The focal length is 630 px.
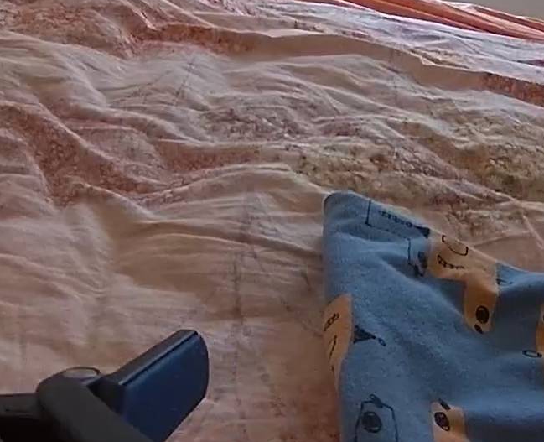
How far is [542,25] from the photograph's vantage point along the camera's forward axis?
4.632ft

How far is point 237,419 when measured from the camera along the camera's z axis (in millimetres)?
246

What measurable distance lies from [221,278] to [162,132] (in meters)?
0.162

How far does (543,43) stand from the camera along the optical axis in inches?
43.56

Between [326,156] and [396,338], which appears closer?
[396,338]

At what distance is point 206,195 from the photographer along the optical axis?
1.238 feet

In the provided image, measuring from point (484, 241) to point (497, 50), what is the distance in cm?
70.1

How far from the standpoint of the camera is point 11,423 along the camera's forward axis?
0.091m

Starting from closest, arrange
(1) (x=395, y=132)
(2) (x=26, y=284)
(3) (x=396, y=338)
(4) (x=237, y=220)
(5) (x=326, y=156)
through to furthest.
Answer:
(3) (x=396, y=338)
(2) (x=26, y=284)
(4) (x=237, y=220)
(5) (x=326, y=156)
(1) (x=395, y=132)

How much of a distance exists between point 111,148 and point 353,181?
16.6cm

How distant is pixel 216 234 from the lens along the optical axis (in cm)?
34.5

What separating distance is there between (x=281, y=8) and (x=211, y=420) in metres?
0.865

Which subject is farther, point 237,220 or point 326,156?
point 326,156

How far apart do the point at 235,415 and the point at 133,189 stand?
0.185m

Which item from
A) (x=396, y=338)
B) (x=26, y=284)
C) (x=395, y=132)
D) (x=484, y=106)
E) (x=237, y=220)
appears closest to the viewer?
(x=396, y=338)

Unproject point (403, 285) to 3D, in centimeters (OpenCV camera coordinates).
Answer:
(5.8, 2.9, 27.3)

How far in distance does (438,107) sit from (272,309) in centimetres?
31.8

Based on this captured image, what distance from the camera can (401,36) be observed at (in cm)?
94.7

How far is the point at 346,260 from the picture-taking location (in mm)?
281

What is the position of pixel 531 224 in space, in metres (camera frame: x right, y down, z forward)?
(0.173, 0.003, 0.391)

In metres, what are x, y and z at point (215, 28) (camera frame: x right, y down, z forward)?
(-0.064, -0.201, 0.638)

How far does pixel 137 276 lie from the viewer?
31.8cm

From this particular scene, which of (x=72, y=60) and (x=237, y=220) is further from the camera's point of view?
(x=72, y=60)
